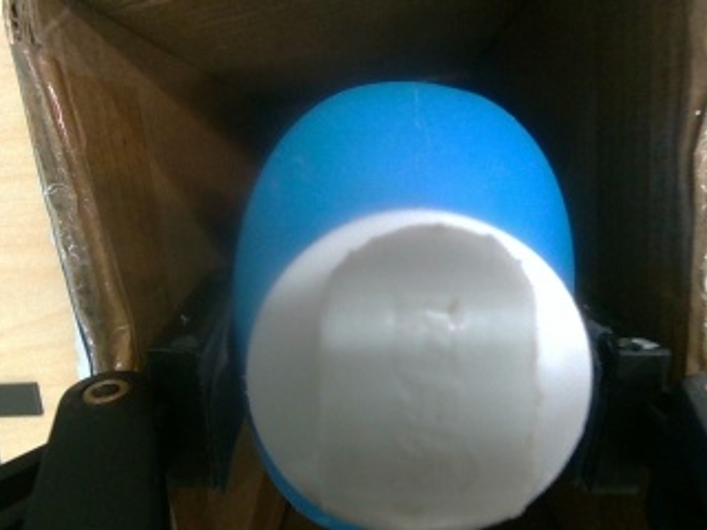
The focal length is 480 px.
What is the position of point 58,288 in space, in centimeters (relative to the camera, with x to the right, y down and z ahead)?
(-17.4, 1.4, 27.4)

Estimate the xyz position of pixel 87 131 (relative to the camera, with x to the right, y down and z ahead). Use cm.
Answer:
(-4.4, -2.2, 7.7)

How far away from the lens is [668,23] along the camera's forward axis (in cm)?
6.9

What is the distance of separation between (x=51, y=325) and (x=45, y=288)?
0.91 inches

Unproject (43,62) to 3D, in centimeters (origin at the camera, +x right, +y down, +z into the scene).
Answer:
(-4.6, -3.0, 6.8)

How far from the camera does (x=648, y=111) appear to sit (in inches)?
2.55

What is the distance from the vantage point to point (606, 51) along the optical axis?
0.073 meters

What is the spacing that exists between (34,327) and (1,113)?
125 millimetres

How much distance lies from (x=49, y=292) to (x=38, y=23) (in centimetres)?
25.1

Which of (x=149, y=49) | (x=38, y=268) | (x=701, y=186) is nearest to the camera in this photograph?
(x=701, y=186)

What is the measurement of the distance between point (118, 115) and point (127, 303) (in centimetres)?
3.8

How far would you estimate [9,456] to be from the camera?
297 millimetres

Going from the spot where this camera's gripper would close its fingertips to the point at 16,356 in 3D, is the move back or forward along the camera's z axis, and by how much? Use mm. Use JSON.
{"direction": "forward", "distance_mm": 171}

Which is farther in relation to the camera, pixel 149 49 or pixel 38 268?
pixel 38 268

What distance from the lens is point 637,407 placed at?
6.8 centimetres

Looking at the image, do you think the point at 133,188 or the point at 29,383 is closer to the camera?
the point at 133,188

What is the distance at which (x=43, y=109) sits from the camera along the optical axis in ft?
0.206

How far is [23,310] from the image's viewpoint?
27.8 cm

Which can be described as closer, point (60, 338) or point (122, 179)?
point (122, 179)

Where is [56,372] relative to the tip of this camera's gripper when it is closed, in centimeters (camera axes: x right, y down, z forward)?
(-18.8, 5.9, 17.1)

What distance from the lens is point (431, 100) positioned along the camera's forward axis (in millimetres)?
60

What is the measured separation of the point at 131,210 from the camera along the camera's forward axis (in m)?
0.087

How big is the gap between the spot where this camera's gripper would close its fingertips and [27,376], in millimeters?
278

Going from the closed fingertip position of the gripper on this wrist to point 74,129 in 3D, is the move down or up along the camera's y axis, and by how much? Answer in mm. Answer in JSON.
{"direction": "up", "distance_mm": 28}

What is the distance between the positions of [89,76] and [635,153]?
0.087 m

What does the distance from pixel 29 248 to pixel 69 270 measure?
0.254 m

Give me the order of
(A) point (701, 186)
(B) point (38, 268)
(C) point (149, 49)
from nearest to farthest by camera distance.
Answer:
(A) point (701, 186)
(C) point (149, 49)
(B) point (38, 268)
